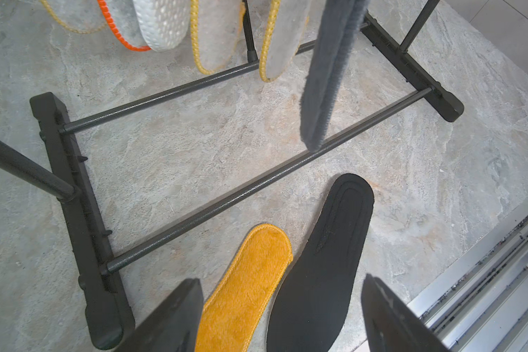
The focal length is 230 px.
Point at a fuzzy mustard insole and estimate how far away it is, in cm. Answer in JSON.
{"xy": [238, 301], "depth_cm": 25.6}
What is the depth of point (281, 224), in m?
0.303
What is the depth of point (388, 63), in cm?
48.7
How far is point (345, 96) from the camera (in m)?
0.422
